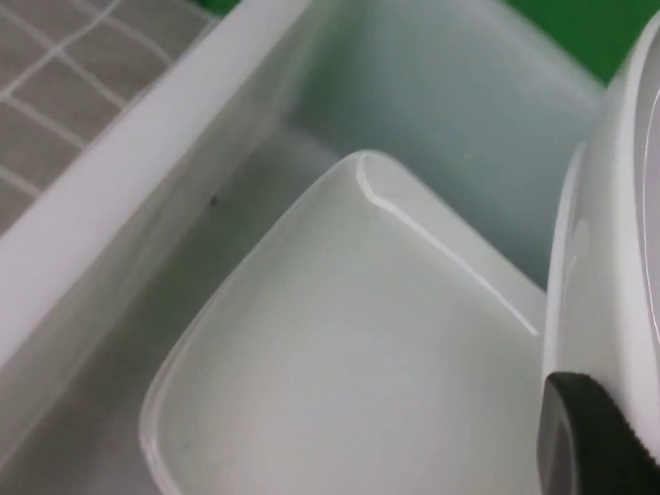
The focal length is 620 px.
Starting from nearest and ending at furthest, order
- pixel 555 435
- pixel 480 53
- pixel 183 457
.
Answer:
pixel 555 435 → pixel 183 457 → pixel 480 53

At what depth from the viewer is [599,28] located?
0.35 metres

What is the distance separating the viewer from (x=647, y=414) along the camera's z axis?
0.308ft

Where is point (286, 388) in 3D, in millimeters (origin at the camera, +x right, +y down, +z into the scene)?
(-21, 69, 307)

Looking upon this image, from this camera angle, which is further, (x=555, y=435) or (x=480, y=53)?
(x=480, y=53)

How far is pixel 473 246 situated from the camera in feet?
1.33

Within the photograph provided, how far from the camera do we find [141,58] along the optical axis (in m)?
0.39

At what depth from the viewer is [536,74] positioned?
1.118 ft

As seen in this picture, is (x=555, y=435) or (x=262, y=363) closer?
(x=555, y=435)

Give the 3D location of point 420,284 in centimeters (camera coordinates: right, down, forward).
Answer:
(5.5, 2.3, 37.6)

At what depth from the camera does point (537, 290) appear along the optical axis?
41.5 cm

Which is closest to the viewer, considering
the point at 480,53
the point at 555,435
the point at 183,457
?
the point at 555,435

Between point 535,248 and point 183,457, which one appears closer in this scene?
point 183,457

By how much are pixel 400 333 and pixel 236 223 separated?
4.51 inches

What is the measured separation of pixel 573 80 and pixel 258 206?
0.20 metres

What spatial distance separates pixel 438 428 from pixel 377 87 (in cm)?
20.6

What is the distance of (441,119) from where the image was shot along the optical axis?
379 millimetres

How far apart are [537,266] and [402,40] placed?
7.32 inches

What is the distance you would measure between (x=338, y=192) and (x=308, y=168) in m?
0.06

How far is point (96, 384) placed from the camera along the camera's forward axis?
0.943 ft

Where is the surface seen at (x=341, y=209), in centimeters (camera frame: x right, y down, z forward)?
(0.7, -2.2, 36.2)

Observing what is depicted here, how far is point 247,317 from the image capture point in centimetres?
30.5

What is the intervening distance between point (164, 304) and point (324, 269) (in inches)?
3.36
